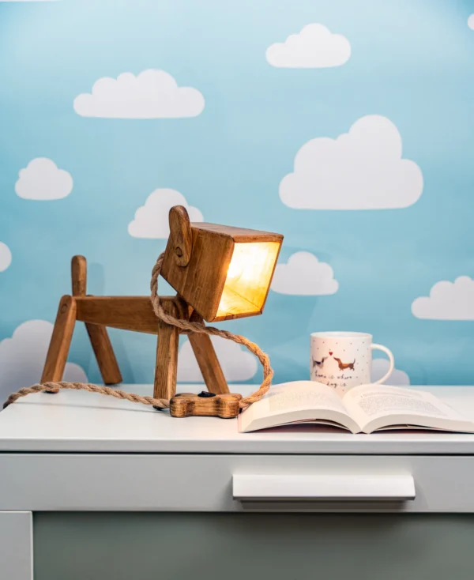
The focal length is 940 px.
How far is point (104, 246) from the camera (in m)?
1.50
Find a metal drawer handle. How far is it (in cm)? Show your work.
Location: (324, 487)
Edge pixels: (232, 487), (414, 487)
Apparent size = 414 - 232 = 182 px
Actual size ~ 21.1 cm
Depth = focal length * actual size / apparent size = 940 * 21.1 / 182 = 109.0 cm
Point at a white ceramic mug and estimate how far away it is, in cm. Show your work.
Location: (344, 359)
Edge pixels: (310, 357), (394, 362)
Apparent size = sqrt((394 - 310)**2 + (362 - 357)**2) = 84 px
Actual size ~ 11.7 cm
Depth = focal length * actual size / apparent size = 940 * 11.7 / 84 = 130.9 cm
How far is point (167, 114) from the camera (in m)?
1.49
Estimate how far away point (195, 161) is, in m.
1.49
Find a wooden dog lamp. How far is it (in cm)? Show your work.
Location: (200, 295)
Edge pixels: (41, 378), (280, 246)
Apparent size = sqrt((280 - 41)**2 + (378 - 246)**2) = 273 px
Actual size ~ 36.9 cm
Depth = focal length * actual size / apparent size = 940 * 36.9 / 273 = 127.1 cm
